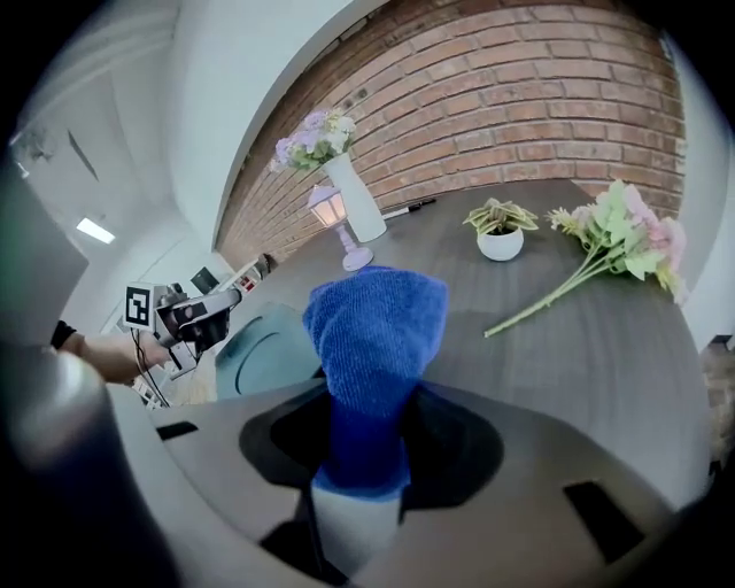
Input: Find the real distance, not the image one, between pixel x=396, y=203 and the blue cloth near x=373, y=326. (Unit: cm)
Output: Best guess: 70.2 centimetres.
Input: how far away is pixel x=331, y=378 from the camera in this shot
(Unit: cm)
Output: About 7.6 centimetres from the camera.
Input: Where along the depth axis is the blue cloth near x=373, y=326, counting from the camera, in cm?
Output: 8.3 centimetres.
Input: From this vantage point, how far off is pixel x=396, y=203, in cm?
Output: Its depth is about 65.6 centimetres.
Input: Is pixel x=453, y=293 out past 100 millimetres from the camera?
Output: yes
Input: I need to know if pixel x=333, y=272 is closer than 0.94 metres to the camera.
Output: yes
